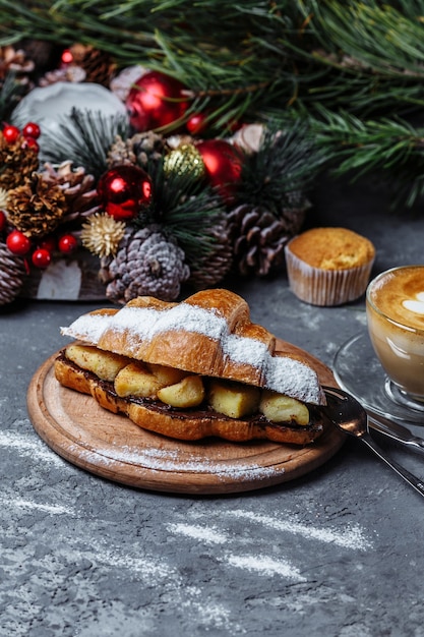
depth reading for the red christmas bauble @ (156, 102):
109.7 centimeters
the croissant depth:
79.8 centimeters
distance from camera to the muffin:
98.5 centimeters
